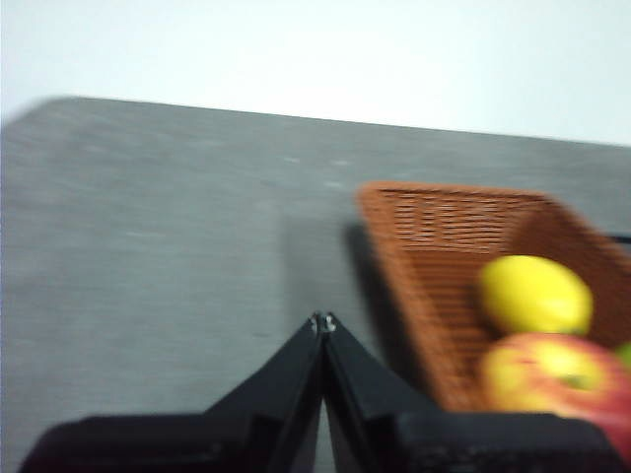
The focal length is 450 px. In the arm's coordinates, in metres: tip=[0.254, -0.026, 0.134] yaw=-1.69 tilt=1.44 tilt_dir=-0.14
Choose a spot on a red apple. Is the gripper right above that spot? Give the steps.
Red apple: at (551, 379)
Where the gripper would land: below the picture
Gap right in the picture ≈ 0.107 m
Gap up in the picture ≈ 0.039 m
Picture right, in the arm's axes = (cos(yaw), sin(yaw)) = (cos(-1.69), sin(-1.69)) = (-0.119, -0.993)
Picture up, in the arm's axes = (-sin(yaw), cos(yaw)) = (0.993, -0.119)
Move = gap right * picture right + gap up * picture up = 0.107 * (-0.119, -0.993) + 0.039 * (0.993, -0.119) = (0.026, -0.111) m
Goal = tip + move = (0.254, -0.026) + (0.026, -0.111) = (0.280, -0.137) m
Length of the move = sqrt(0.026^2 + (-0.111)^2) = 0.114 m
Lined up (within 0.02 m)? 0.114 >= 0.02, so no
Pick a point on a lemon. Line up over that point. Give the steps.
Lemon: at (534, 294)
Where the gripper would land: below the picture
Gap right in the picture ≈ 0.146 m
Gap up in the picture ≈ 0.132 m
Picture right, in the arm's axes = (cos(yaw), sin(yaw)) = (cos(-1.69), sin(-1.69)) = (-0.119, -0.993)
Picture up, in the arm's axes = (-sin(yaw), cos(yaw)) = (0.993, -0.119)
Move = gap right * picture right + gap up * picture up = 0.146 * (-0.119, -0.993) + 0.132 * (0.993, -0.119) = (0.114, -0.161) m
Goal = tip + move = (0.254, -0.026) + (0.114, -0.161) = (0.368, -0.187) m
Length of the move = sqrt(0.114^2 + (-0.161)^2) = 0.197 m
Lined up before the move (within 0.02 m)? 0.197 >= 0.02, so no
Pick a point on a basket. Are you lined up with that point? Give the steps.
Basket: at (434, 256)
Where the gripper would land: below the picture
Gap right in the picture ≈ 0.117 m
Gap up in the picture ≈ 0.243 m
Picture right, in the arm's axes = (cos(yaw), sin(yaw)) = (cos(-1.69), sin(-1.69)) = (-0.119, -0.993)
Picture up, in the arm's axes = (-sin(yaw), cos(yaw)) = (0.993, -0.119)
Move = gap right * picture right + gap up * picture up = 0.117 * (-0.119, -0.993) + 0.243 * (0.993, -0.119) = (0.227, -0.145) m
Goal = tip + move = (0.254, -0.026) + (0.227, -0.145) = (0.481, -0.171) m
Length of the move = sqrt(0.227^2 + (-0.145)^2) = 0.269 m
Lined up (within 0.02 m)? 0.269 >= 0.02, so no
